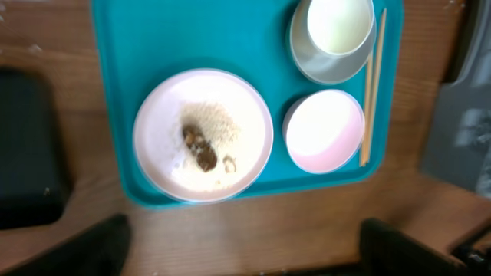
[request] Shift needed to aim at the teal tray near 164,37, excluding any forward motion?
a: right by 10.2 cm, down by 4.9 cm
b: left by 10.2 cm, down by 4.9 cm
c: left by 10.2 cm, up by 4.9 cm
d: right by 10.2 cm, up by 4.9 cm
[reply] c
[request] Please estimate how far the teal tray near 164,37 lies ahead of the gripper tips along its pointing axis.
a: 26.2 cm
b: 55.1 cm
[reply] a
